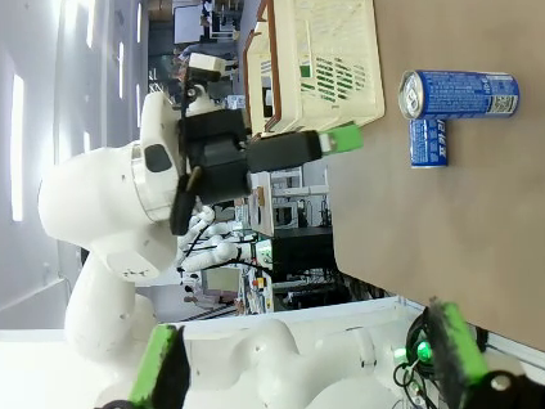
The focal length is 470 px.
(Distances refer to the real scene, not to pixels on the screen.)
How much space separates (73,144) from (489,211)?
4.253 metres

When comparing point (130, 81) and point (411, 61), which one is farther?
point (130, 81)

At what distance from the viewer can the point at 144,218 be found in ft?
1.472

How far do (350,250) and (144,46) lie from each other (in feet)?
16.505

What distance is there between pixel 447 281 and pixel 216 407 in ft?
2.861

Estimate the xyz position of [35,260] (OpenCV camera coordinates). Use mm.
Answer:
(-1843, 435, 3254)

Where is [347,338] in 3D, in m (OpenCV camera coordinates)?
(0.162, 0.297, 0.983)

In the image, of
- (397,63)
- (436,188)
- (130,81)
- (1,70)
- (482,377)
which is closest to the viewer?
(482,377)

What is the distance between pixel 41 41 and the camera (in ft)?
11.172

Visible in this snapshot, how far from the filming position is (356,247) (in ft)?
3.366

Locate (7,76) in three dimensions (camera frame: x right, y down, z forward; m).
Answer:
(-1.931, -0.899, 2.874)

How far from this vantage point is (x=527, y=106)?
449mm

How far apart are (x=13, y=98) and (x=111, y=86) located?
2103 mm

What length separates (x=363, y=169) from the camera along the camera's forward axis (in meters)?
0.948

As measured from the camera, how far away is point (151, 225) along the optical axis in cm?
46.4

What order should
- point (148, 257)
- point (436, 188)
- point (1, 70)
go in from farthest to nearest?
point (1, 70)
point (436, 188)
point (148, 257)

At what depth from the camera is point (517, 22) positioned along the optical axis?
44.3cm

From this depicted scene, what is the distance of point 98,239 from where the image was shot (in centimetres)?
46.8

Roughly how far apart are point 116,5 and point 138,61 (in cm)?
74.5

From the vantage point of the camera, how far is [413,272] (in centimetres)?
76.1

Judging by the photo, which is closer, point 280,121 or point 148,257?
point 148,257

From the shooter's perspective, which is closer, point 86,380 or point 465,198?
point 465,198

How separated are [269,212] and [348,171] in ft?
6.177
